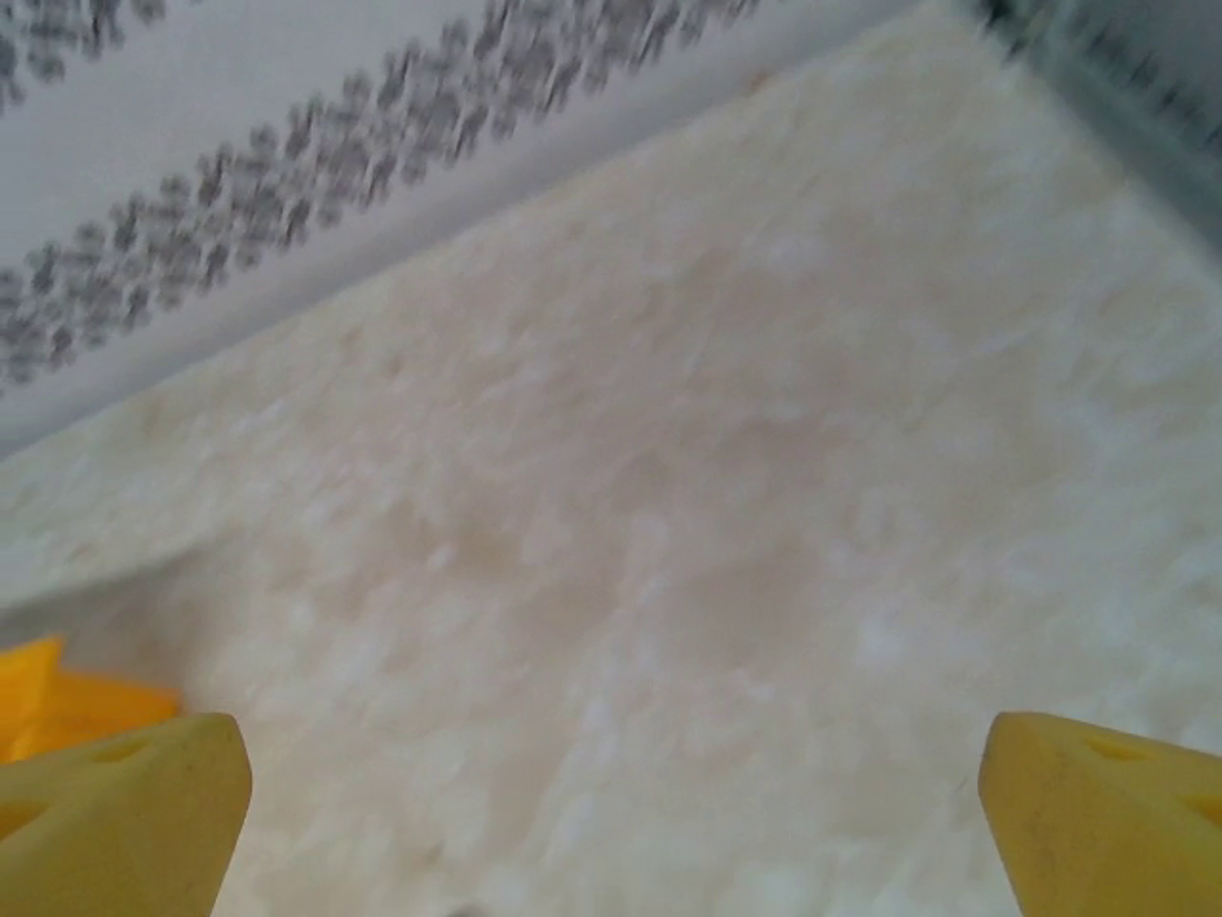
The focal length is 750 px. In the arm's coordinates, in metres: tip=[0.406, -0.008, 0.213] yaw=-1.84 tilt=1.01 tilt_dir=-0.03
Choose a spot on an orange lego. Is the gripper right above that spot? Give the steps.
Orange lego: pixel (52, 707)
Where the gripper would land: (817, 837)
Offset right in the picture: about -0.309 m
Offset up in the picture: about 0.054 m
Picture right, in the arm's axes = (cos(yaw), sin(yaw)) = (cos(-1.84), sin(-1.84)) = (-0.266, -0.964)
Picture up, in the arm's axes = (-sin(yaw), cos(yaw)) = (0.964, -0.266)
Move = offset right * picture right + offset up * picture up = -0.309 * (-0.266, -0.964) + 0.054 * (0.964, -0.266) = (0.134, 0.284) m
New position = tip + move = (0.406, -0.008) + (0.134, 0.284) = (0.540, 0.276) m
Length of the move = sqrt(0.134^2 + 0.284^2) = 0.314 m
Lined up (within 0.02 m)? 0.314 >= 0.02, so no
